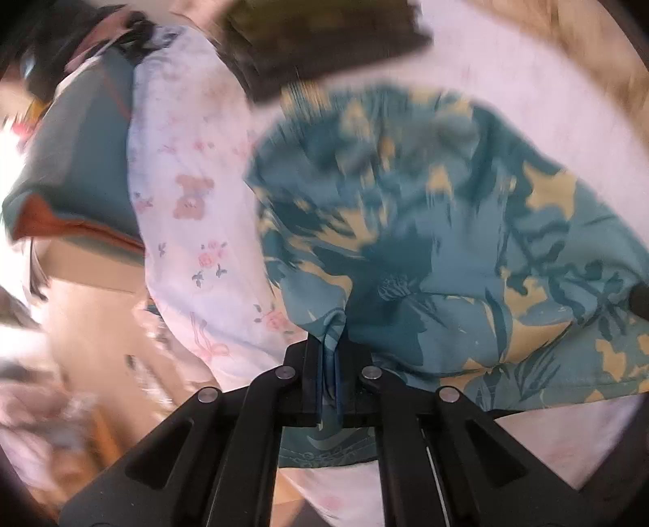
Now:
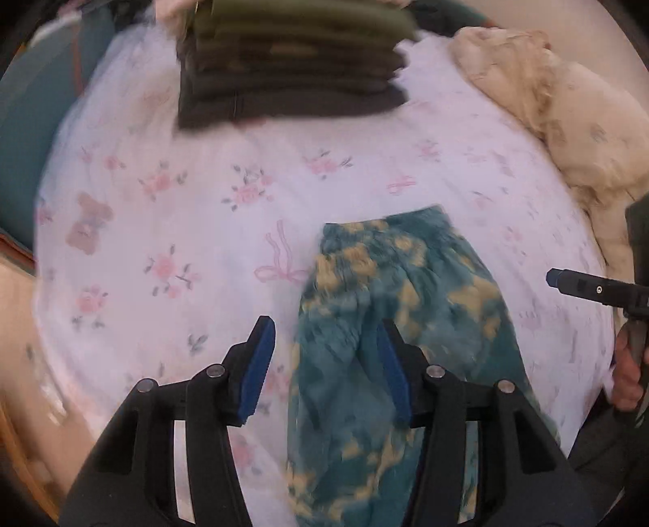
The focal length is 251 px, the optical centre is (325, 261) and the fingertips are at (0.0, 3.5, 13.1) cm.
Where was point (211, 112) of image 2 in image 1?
[279, 82]
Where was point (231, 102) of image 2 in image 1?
[293, 71]
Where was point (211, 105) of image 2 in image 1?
[277, 77]
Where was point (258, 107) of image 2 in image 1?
[316, 69]
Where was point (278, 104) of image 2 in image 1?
[331, 63]
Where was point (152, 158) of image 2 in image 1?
[238, 131]
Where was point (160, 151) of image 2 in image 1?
[244, 123]
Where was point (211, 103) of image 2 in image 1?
[277, 75]
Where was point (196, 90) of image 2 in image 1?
[260, 70]
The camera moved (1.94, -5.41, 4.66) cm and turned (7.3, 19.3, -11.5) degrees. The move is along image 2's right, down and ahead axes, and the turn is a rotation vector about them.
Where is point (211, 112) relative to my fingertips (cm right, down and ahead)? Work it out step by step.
Same point in image 1: (279, 82)
Lens distortion: too large to triangulate
Depth by eye ≈ 22.2 cm
Right of the camera ≈ -12.7 cm
Down from the camera ≈ -16.7 cm
From the fingertips = (right, down, depth) − fingertips = (-12.7, -16.7, 22.2) − (0.0, 3.5, 13.1) = (-12.7, -20.2, 9.1) cm
Between the fingers? no
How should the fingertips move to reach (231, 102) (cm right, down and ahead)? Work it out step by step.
Same point in image 1: (293, 71)
Lens distortion: too large to triangulate
Depth by eye ≈ 22.5 cm
Right of the camera ≈ -10.5 cm
Down from the camera ≈ -17.9 cm
From the fingertips = (right, down, depth) − fingertips = (-10.5, -17.9, 22.5) − (0.0, 3.5, 13.1) = (-10.5, -21.4, 9.4) cm
Between the fingers? no
